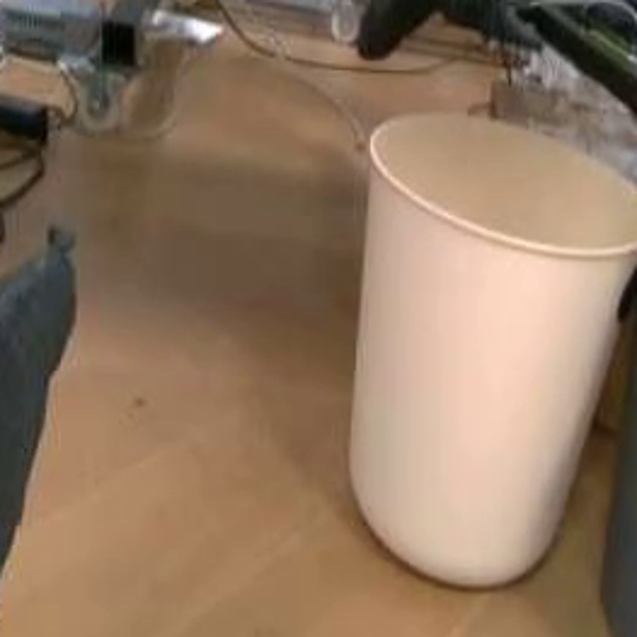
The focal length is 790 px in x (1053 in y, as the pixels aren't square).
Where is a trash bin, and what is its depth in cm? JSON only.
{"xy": [512, 272], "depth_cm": 53.3}
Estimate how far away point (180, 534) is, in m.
0.653
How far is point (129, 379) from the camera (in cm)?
80.3
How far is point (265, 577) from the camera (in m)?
0.633
